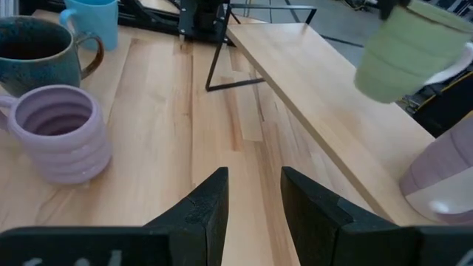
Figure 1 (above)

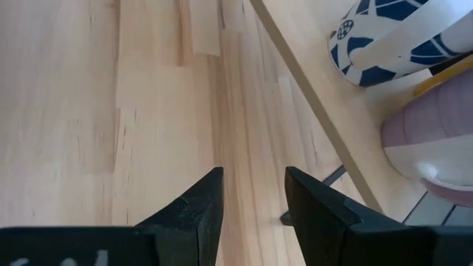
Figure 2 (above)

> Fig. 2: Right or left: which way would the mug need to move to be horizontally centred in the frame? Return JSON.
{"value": "left"}
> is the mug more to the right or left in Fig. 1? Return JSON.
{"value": "right"}
